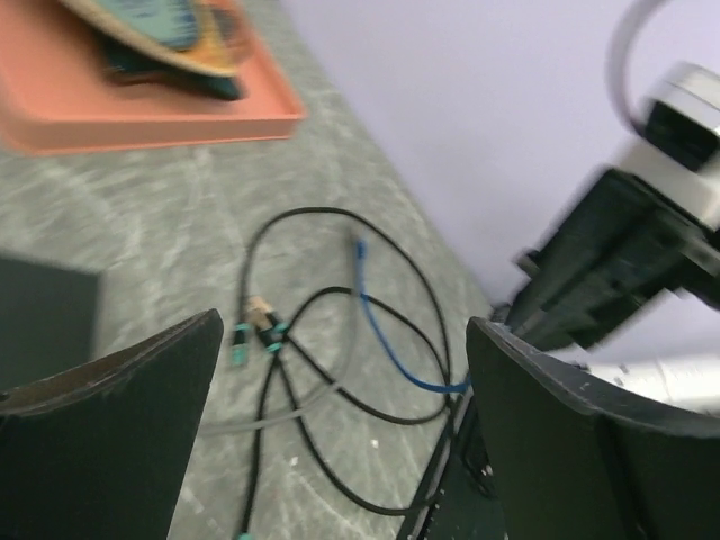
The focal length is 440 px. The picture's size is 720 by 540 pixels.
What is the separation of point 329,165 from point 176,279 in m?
0.325

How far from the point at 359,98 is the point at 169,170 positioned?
46.2 cm

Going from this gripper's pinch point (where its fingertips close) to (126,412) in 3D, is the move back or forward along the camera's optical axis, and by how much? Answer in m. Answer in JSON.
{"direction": "back", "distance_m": 0.058}

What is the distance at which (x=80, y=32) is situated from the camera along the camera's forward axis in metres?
0.419

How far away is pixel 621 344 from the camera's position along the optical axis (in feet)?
2.596

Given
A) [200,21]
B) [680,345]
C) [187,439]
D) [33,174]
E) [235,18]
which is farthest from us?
[680,345]

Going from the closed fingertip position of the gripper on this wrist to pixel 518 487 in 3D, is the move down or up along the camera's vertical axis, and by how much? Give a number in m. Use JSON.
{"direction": "down", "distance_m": 0.031}

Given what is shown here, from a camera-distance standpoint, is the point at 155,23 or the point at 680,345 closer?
the point at 155,23

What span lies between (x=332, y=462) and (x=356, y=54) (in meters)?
0.665

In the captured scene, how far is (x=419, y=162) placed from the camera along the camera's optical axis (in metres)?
0.804

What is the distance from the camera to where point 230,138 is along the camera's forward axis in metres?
0.520

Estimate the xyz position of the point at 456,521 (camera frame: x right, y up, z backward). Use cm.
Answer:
(11.0, -28.0, -49.2)

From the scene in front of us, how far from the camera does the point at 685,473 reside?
0.168ft

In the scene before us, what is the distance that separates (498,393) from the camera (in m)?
0.113

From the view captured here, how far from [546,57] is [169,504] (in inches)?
28.92

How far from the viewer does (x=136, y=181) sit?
0.408 meters

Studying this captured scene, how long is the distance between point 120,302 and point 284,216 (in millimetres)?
223

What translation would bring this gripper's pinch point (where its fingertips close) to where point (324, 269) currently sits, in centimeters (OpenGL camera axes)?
(-3.5, 2.2, -38.7)

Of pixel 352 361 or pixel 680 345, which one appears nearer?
pixel 352 361

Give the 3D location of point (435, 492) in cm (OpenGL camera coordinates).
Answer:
(8.7, -24.7, -49.3)

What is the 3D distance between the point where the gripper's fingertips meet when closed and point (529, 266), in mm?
193

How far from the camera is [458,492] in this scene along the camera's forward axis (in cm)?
51.6

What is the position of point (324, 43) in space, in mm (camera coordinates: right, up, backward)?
(-61, 412, -786)

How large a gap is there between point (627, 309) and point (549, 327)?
2.01 inches

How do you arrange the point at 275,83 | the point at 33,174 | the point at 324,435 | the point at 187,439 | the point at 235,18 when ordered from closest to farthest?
the point at 187,439 → the point at 33,174 → the point at 324,435 → the point at 235,18 → the point at 275,83

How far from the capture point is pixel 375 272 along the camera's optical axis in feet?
1.986

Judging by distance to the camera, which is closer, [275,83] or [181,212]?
[181,212]
